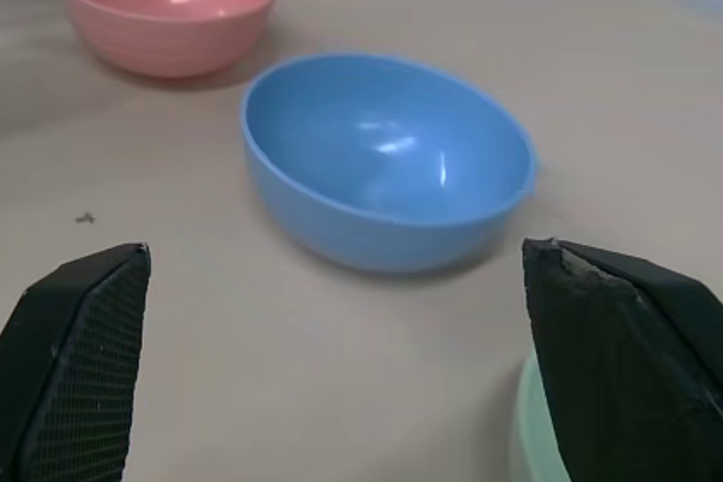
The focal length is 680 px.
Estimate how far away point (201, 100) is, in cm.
37.6
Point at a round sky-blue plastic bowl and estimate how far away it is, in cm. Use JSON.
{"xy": [388, 160], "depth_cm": 34.0}
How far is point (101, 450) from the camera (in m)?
0.08
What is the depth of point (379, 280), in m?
0.28
